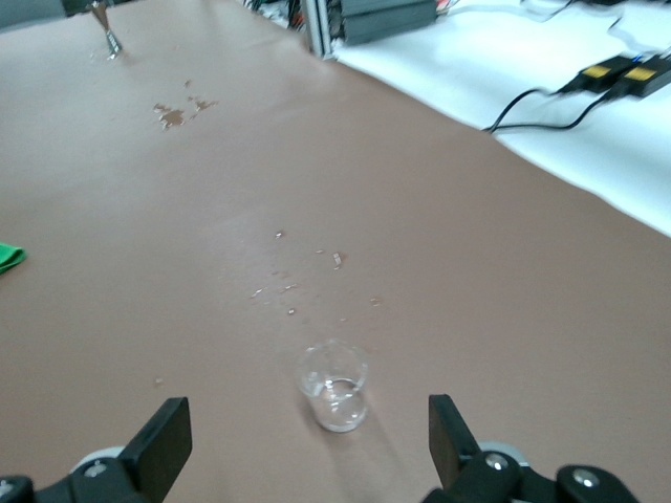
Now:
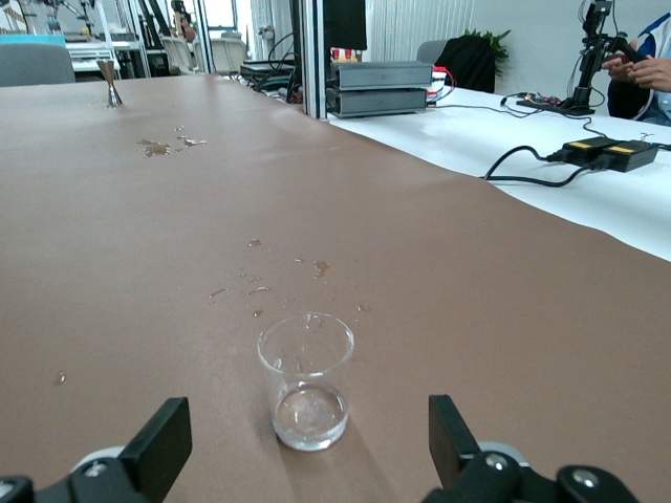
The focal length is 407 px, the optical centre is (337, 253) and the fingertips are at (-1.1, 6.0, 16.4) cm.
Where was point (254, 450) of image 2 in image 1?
[299, 435]
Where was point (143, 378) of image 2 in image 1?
[212, 379]
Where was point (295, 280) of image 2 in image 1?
[318, 274]
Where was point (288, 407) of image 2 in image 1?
[322, 403]
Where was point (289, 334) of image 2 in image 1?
[319, 331]
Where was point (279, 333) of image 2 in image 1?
[310, 331]
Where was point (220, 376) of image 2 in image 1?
[270, 374]
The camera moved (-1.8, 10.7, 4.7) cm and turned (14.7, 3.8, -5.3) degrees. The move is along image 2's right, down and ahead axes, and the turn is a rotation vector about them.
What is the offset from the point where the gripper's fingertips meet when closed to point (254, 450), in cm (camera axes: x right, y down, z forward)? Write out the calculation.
In image 1: (299, 435)
Lens distortion: small
With the camera's turn undone = (299, 435) rotated by (-14.7, -3.8, 5.3) degrees = (237, 576)
Parallax in y = 576 - 450 = 126 px
Pixels from centre = 576 - 253 = 323 px
Depth = (focal length * move down - pixels from centre * move ahead) / parallax = (407 * 10.7 - 323 * 4.7) / 126 = (4354.9 - 1518.1) / 126 = 2836.8 / 126 = 22.5 cm
Right of the camera ~ -4.7 cm
Down from the camera ~ 11.0 cm
Offset = (right, down, depth) - fingertips = (-4.7, 11.0, 22.5) - (-1.1, 6.0, 16.4) = (-3.6, 5.0, 6.1) cm
Between the fingers? no
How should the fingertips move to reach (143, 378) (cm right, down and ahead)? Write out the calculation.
In image 1: (212, 379)
Lens distortion: small
With the camera's turn undone = (212, 379) rotated by (-14.7, -3.8, 5.3) degrees = (146, 495)
Parallax in y = 495 - 378 = 117 px
Pixels from centre = 495 - 253 = 242 px
Depth = (focal length * move down - pixels from centre * move ahead) / parallax = (407 * 10.7 - 242 * 4.7) / 117 = (4354.9 - 1137.4) / 117 = 3217.5 / 117 = 27.5 cm
Right of the camera ~ -13.2 cm
Down from the camera ~ 8.6 cm
Offset = (right, down, depth) - fingertips = (-13.2, 8.6, 27.5) - (-1.1, 6.0, 16.4) = (-12.1, 2.6, 11.1) cm
Between the fingers? no
